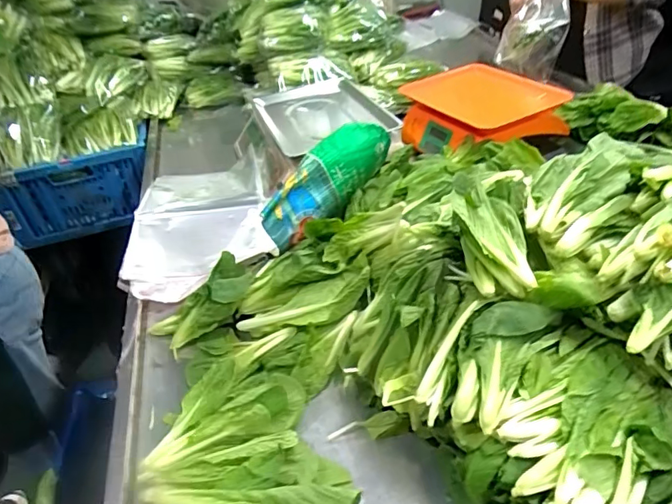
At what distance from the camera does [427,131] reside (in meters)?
1.043

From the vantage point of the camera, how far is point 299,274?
68.4 cm

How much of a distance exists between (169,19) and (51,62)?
1.176 feet

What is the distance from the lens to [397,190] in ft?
2.884

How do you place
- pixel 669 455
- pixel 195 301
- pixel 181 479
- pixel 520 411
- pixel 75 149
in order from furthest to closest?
pixel 75 149, pixel 195 301, pixel 181 479, pixel 520 411, pixel 669 455

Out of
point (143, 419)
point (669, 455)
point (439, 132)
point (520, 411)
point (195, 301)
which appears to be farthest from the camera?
point (439, 132)

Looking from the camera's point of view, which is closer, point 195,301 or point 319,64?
point 195,301

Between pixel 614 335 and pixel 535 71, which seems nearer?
pixel 614 335

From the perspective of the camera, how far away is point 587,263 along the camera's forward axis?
501 mm

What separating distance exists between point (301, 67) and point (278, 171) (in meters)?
0.366

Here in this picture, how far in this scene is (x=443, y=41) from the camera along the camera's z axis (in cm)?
161.3

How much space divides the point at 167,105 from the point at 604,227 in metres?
1.204

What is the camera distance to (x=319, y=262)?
714 mm

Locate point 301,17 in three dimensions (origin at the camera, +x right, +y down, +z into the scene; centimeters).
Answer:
(-8.8, -59.1, 127.0)

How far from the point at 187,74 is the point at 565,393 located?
1.364 m

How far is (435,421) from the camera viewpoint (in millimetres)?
499

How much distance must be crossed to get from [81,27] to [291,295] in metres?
1.158

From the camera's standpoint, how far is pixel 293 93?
1185 mm

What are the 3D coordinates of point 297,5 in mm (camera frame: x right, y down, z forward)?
(-99, -627, 1284)

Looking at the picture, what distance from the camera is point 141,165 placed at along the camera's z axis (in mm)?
1300

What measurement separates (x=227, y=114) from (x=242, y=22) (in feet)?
0.811

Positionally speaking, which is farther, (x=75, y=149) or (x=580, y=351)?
(x=75, y=149)

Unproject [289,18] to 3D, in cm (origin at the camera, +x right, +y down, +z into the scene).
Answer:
(-11.6, -57.8, 124.8)
